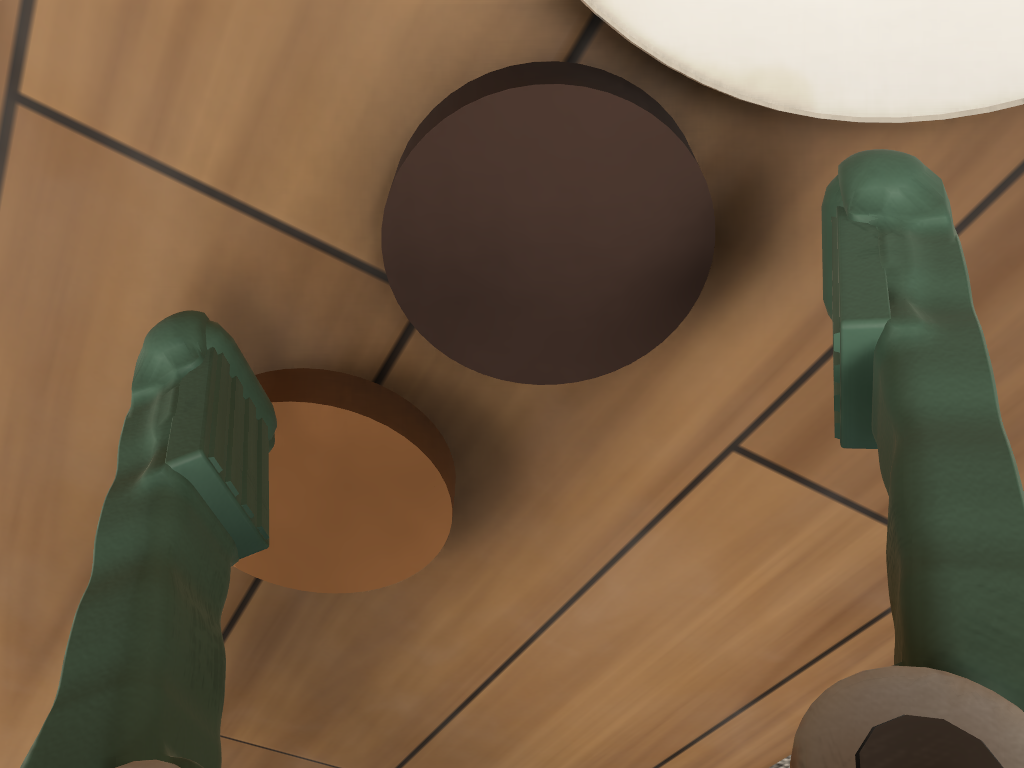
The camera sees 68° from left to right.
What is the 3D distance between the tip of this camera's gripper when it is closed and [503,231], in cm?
2.1

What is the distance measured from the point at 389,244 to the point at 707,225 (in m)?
0.062

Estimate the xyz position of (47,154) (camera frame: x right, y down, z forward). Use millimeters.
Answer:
(-94, -47, 155)

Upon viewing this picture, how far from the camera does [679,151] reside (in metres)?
0.139

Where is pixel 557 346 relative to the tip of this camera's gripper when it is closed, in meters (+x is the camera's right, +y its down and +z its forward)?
(0.008, 0.006, 0.031)

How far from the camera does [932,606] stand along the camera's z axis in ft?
0.208

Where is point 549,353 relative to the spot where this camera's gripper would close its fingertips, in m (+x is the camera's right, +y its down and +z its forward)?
(0.007, 0.007, 0.032)

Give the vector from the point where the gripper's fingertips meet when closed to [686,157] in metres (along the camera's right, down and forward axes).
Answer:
(0.031, -0.027, 0.004)

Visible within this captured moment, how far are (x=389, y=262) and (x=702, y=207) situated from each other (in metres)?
0.062

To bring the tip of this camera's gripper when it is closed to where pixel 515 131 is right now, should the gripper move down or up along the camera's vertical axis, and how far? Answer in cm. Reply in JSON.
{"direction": "up", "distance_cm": 3.1}

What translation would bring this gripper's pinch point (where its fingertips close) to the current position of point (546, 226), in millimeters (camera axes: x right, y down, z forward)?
(5, -17, 13)

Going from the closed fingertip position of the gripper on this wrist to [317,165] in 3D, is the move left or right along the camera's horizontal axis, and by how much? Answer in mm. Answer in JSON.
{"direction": "left", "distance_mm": 41}

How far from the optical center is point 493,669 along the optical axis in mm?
268

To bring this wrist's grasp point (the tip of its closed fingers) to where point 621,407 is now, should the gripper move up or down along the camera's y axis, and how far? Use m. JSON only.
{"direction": "down", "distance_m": 0.020}

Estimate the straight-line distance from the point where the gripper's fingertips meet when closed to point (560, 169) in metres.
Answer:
0.028

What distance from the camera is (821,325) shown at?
178 millimetres

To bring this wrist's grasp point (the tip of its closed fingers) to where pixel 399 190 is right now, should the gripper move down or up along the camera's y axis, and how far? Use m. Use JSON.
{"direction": "up", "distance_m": 0.023}

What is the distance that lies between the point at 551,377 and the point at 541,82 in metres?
0.064

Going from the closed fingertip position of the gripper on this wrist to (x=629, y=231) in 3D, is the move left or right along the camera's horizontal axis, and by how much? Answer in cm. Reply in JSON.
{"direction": "right", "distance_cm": 2.2}

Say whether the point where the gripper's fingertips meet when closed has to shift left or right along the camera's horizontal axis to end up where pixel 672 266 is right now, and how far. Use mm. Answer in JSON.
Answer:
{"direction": "right", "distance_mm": 31}
